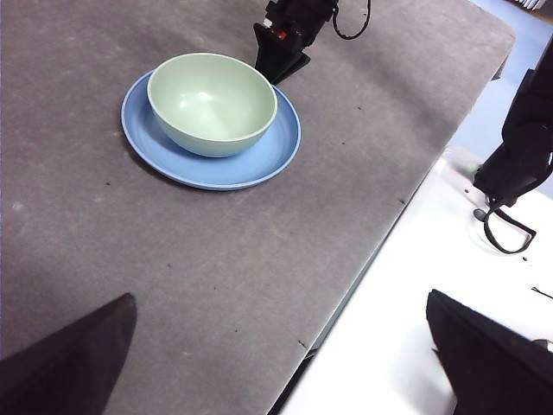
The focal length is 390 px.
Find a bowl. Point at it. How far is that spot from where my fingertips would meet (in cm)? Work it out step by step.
Where the fingertips would meet: at (286, 302), depth ~ 12.3 cm
Bowl: at (212, 99), depth ~ 47.8 cm
Forward = object depth - fingertip depth = 47.8 - 12.3 = 35.5 cm
Right of the fingertips ~ -8.7 cm
Down from the fingertips ~ -16.1 cm
Distance = sqrt(forward**2 + right**2 + down**2) = sqrt(35.5**2 + (-8.7)**2 + (-16.1)**2) = 39.9 cm
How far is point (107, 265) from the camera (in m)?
0.350
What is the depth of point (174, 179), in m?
0.400
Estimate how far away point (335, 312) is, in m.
0.382
